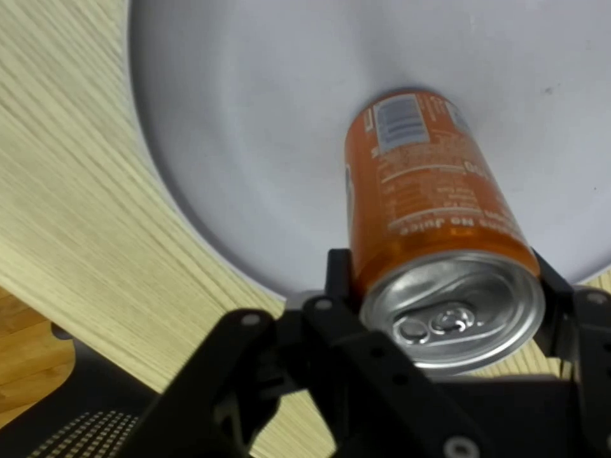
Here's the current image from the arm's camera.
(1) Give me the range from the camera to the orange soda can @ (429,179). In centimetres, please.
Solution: About 13.6 cm
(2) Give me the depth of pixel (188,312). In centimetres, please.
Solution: About 28.7 cm
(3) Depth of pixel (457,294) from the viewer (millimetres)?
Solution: About 124 mm
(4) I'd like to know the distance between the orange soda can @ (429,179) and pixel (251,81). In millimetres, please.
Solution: About 95 mm
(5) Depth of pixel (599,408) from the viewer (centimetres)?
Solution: About 7.6 cm
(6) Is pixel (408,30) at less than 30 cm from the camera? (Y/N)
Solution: Y
